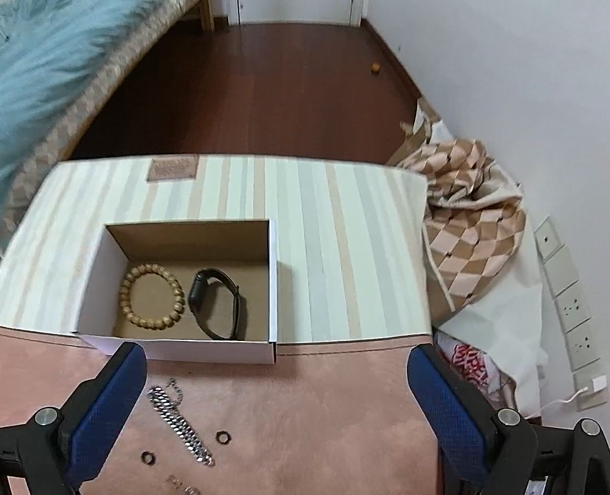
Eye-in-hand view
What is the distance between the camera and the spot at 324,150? 1163 millimetres
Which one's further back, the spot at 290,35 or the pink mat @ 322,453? the spot at 290,35
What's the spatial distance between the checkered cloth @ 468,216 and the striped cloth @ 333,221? 492 millimetres
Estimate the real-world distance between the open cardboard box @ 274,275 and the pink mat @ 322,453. 167 millimetres
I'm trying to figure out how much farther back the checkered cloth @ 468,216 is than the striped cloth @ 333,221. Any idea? 332 millimetres
